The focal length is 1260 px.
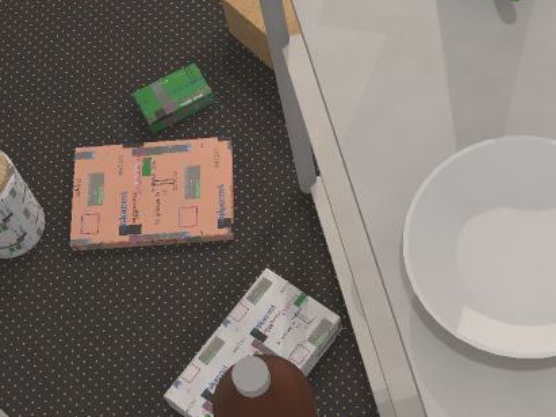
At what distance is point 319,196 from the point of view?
143.2cm

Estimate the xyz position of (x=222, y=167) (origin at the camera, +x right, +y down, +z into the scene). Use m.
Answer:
(-0.064, -0.048, 1.465)

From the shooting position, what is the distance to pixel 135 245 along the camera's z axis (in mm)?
1448

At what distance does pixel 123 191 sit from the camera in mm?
1465

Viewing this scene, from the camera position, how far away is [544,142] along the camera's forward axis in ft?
2.488

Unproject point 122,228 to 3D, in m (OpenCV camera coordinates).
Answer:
(-0.176, 0.022, 1.445)

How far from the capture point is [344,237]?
42.87 inches

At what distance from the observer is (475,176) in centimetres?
76.3

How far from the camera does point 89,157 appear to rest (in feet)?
4.889

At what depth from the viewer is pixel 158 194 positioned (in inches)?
57.43

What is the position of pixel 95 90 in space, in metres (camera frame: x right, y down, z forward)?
(-0.222, -0.144, 1.548)

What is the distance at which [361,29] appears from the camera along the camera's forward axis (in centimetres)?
83.5
